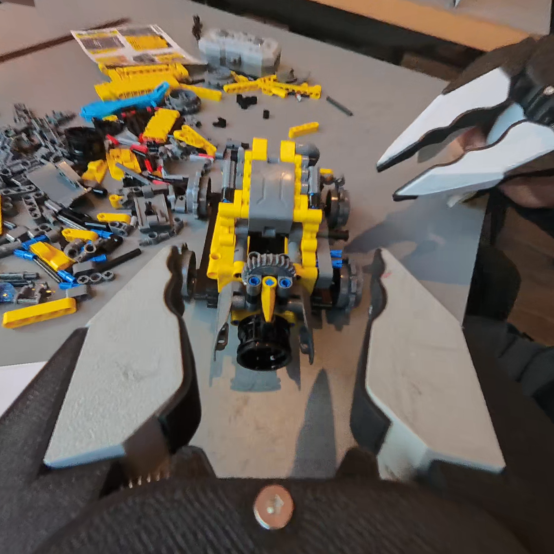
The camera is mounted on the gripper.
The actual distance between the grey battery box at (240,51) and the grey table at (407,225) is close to 12.5 inches.
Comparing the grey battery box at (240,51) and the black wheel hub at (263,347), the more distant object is the grey battery box.
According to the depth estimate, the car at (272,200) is 6.8 inches from the camera.
